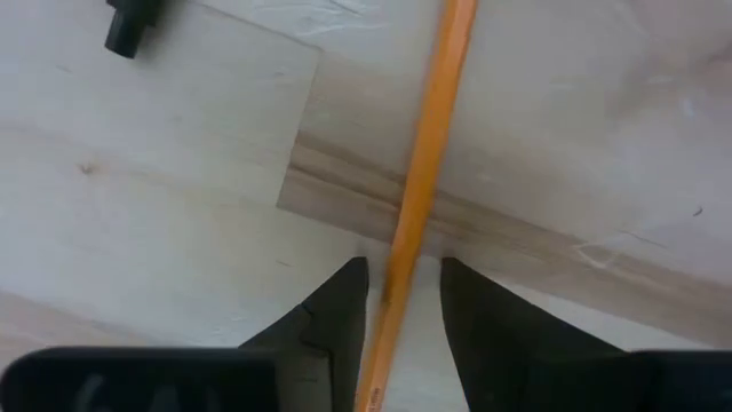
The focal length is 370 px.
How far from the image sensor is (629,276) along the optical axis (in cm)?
10.5

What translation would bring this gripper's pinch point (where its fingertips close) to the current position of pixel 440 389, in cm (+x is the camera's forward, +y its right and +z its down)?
(0.3, 1.2, 3.7)

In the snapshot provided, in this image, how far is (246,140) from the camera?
8.8 centimetres

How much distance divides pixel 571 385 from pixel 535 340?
1.3cm

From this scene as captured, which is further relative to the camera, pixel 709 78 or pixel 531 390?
pixel 709 78

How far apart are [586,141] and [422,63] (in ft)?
0.152

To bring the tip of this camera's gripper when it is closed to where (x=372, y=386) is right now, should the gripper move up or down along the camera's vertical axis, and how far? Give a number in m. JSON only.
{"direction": "down", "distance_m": 0.033}

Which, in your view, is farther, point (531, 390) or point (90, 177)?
point (90, 177)

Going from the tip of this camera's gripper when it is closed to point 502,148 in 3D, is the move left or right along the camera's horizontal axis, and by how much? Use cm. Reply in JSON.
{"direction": "right", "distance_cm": 2.3}

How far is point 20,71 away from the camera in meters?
0.082

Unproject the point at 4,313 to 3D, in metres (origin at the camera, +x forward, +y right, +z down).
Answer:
(0.097, -0.096, 0.028)

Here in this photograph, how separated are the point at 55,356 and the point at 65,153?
73 millimetres

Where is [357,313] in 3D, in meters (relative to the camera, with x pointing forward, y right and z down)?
(0.080, -0.002, 0.023)

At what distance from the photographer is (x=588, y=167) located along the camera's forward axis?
95 mm

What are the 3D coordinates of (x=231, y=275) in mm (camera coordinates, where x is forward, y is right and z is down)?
(97, -36, 18)

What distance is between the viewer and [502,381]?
0.067m

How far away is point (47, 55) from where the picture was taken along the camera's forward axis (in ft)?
0.268

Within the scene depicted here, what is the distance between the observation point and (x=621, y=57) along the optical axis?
88mm

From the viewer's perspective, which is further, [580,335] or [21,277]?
[21,277]

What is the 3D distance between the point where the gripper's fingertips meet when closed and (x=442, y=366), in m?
0.031

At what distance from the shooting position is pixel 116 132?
0.087 m

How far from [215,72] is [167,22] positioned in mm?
14

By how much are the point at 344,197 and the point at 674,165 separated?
0.286 ft

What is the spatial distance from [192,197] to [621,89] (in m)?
0.109

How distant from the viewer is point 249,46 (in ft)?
0.271
